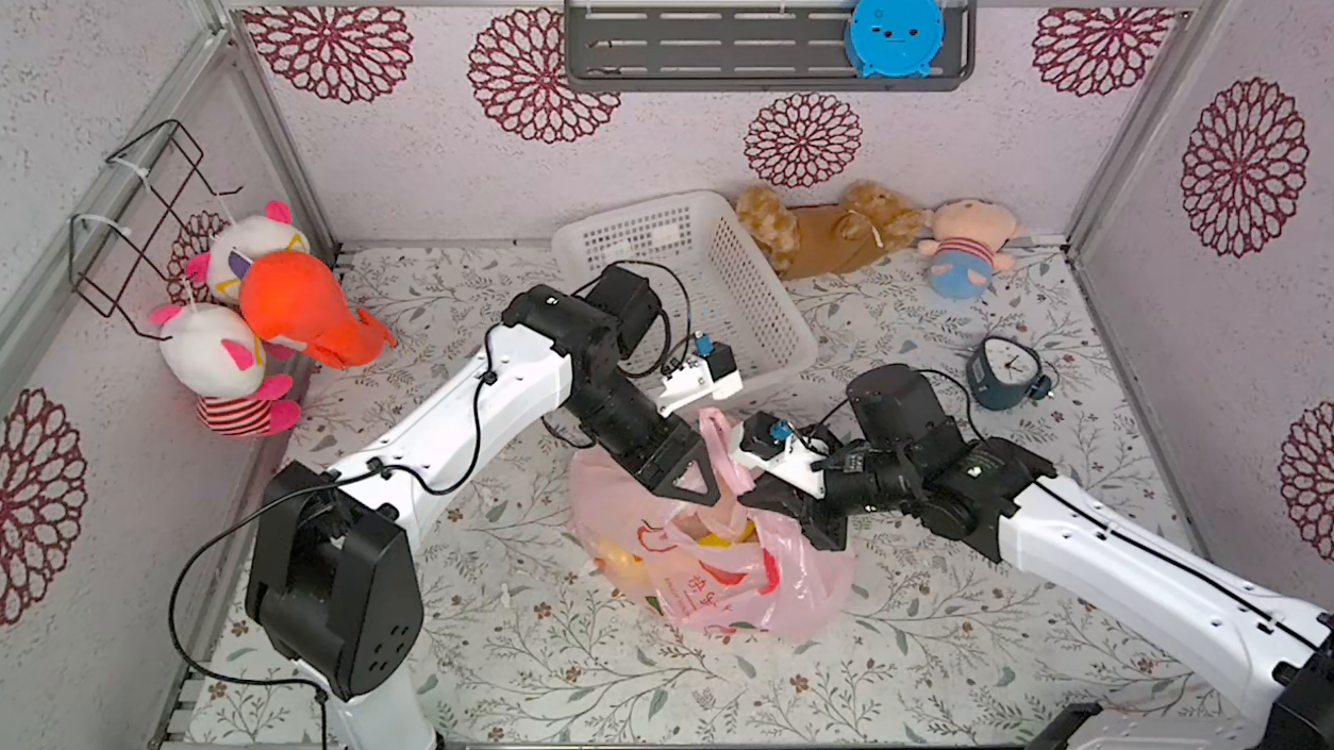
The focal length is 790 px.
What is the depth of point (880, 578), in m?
0.902
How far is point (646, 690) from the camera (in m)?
0.828
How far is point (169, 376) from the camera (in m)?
0.857
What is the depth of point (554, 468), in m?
0.994
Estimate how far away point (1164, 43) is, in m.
1.020
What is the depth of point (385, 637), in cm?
48.1
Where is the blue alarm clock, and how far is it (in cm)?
(896, 12), 91.7 cm
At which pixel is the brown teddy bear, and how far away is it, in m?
(856, 233), 1.091 m
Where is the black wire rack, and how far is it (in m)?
(120, 240), 0.764 m
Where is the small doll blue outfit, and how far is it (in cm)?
(967, 246), 114.2 cm
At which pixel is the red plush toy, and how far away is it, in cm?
(304, 301), 88.8 cm
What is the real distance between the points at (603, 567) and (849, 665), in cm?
28.6
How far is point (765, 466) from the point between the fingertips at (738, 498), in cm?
11.0
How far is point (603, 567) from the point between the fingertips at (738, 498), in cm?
21.6
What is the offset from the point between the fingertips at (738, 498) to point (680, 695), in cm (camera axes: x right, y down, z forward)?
-5.7, 21.4, 4.5
